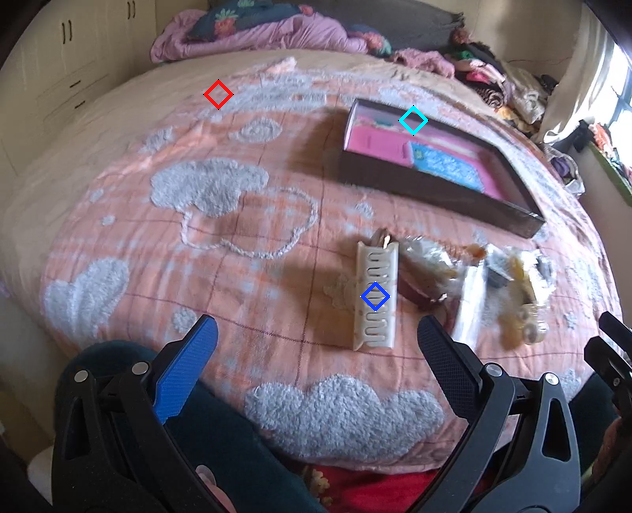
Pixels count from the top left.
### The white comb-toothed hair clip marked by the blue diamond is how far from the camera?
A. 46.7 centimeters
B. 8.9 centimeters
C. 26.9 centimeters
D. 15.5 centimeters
D

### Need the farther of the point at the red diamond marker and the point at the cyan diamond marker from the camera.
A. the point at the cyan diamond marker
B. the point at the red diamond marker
B

